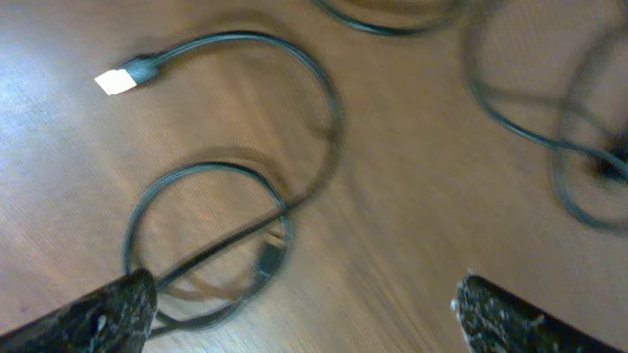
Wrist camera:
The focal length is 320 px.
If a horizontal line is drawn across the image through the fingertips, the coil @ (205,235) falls above it.
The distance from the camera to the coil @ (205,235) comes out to 22.8cm.
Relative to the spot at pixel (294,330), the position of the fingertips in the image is higher.
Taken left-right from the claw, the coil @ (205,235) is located 7.8cm left.
